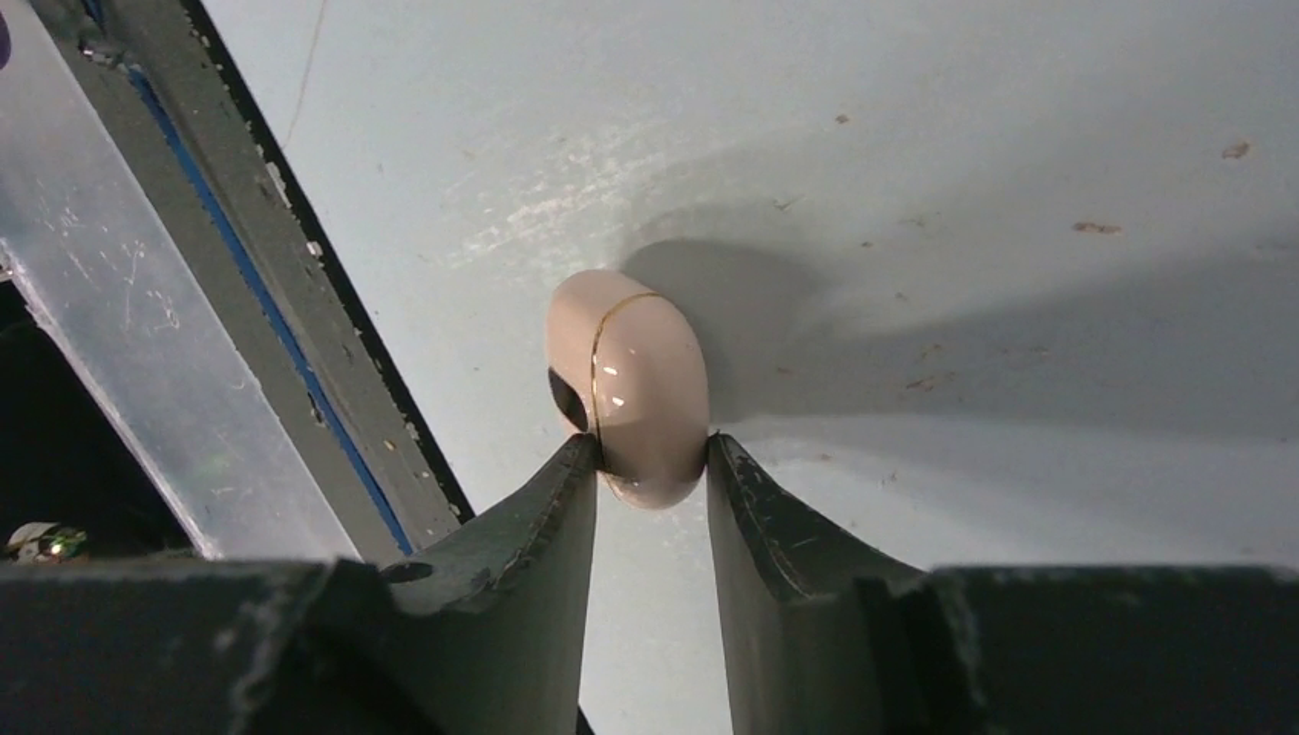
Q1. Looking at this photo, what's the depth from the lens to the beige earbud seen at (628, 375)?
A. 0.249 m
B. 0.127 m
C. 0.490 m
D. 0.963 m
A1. B.

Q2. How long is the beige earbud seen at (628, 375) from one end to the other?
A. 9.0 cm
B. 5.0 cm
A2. B.

